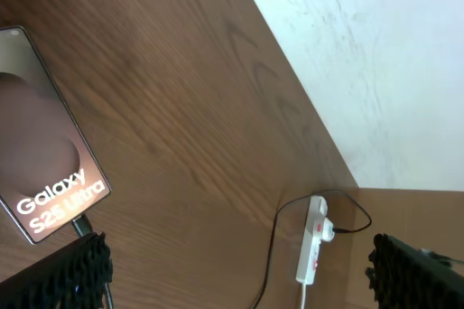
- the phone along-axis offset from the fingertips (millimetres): 138
